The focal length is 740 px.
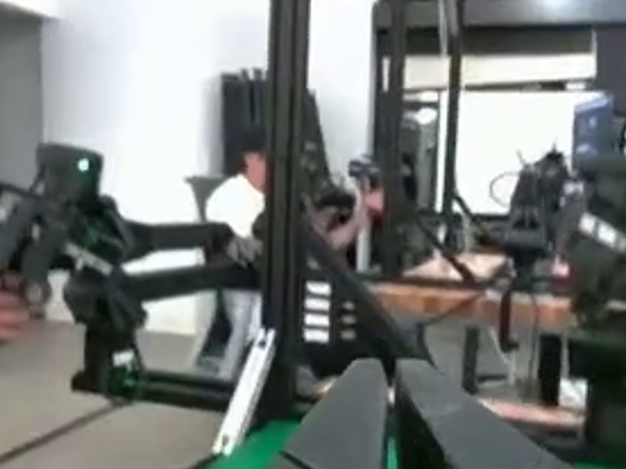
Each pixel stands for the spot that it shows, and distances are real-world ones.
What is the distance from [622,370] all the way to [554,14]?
4098 mm

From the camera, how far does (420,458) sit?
84 millimetres

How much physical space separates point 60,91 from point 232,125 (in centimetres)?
110.6

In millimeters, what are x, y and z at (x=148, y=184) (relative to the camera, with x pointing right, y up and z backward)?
(-1017, 304, -4654)

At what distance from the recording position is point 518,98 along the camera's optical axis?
4337 mm

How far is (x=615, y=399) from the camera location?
28.34 inches

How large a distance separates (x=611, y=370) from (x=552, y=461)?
0.712m

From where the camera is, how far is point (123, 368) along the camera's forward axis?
1.070 meters

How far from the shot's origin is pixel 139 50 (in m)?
4.650

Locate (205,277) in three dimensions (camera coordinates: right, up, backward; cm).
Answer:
(-17.7, -7.3, -122.6)

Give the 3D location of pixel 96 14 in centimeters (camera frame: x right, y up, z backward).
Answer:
(-132.7, 134.7, -466.3)

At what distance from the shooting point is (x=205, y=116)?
15.177 ft

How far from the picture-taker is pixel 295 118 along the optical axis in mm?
907

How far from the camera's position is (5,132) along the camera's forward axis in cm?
450.5

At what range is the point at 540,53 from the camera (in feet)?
14.403
